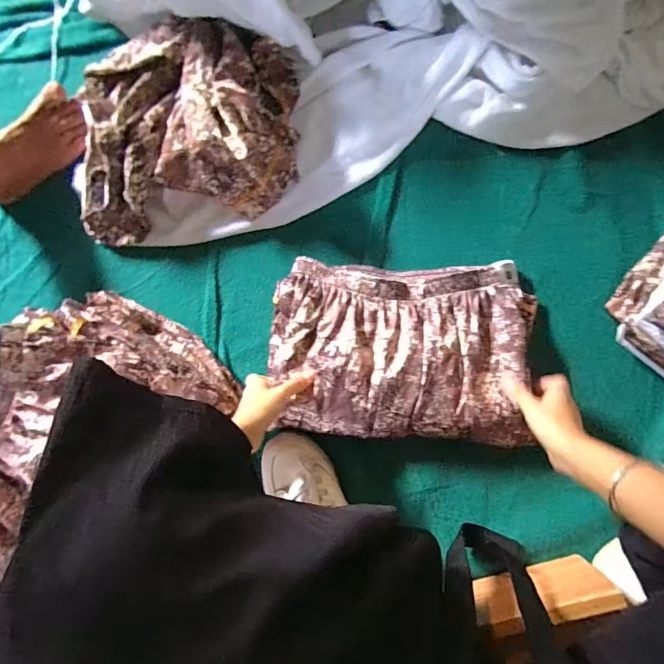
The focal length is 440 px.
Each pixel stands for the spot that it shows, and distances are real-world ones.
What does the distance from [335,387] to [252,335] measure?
15.9cm

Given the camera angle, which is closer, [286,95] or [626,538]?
[626,538]

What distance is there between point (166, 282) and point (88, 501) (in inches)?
19.44

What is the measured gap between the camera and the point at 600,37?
0.543 metres

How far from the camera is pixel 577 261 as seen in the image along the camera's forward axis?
59.6cm

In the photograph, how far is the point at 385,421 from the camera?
1.816ft

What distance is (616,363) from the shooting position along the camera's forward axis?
576 mm

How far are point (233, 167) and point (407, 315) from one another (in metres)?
0.302

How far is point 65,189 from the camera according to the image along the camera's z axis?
0.709m

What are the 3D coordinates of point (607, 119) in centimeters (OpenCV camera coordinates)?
(37.0, -28.5, 58.5)

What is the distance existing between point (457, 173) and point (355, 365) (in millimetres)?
317

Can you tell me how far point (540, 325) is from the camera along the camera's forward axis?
611 mm

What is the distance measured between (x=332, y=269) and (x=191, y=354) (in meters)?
0.229

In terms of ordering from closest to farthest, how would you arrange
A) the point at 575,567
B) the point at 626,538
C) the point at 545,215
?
1. the point at 626,538
2. the point at 575,567
3. the point at 545,215

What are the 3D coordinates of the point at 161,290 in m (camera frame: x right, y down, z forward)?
(-0.254, -0.062, 0.658)

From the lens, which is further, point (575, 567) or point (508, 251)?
point (508, 251)

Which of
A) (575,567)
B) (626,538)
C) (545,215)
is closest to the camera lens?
(626,538)

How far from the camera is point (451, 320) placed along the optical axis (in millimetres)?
570

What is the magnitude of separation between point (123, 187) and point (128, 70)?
167 mm

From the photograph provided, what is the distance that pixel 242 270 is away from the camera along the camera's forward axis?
64.7cm

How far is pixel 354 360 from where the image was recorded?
1.828 feet

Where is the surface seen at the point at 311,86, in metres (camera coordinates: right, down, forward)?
(-0.028, -0.347, 0.622)
